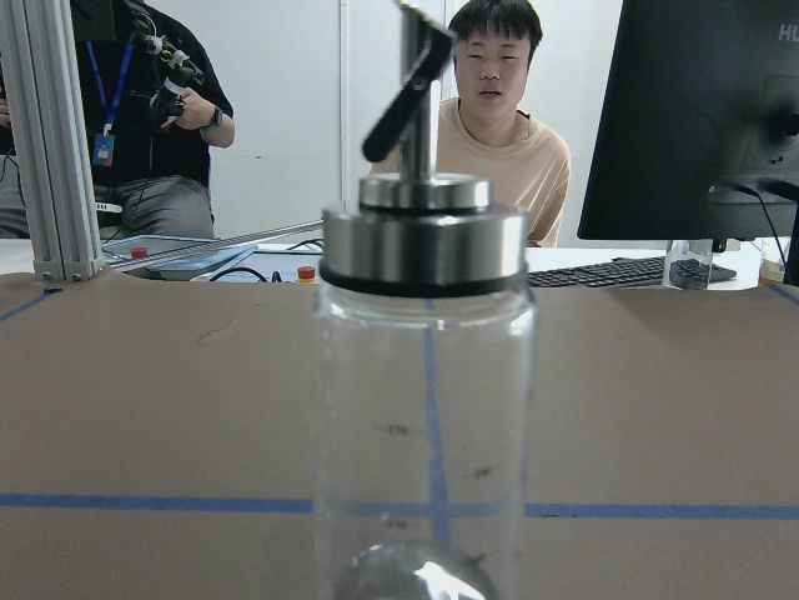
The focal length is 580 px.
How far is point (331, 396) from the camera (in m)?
0.14
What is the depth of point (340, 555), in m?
0.15
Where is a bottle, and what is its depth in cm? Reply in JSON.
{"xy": [426, 309], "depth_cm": 12.0}
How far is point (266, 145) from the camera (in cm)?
243.9
